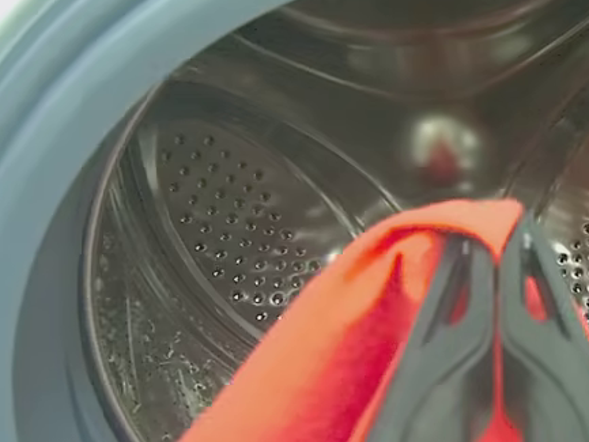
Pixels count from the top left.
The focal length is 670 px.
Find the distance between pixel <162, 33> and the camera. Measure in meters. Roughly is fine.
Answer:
0.15 meters
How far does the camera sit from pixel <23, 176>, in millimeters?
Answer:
162 millimeters
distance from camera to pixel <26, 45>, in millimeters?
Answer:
155 millimeters
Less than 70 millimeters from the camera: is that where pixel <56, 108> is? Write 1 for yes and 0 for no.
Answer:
0
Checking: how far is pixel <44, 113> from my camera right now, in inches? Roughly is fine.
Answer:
6 inches
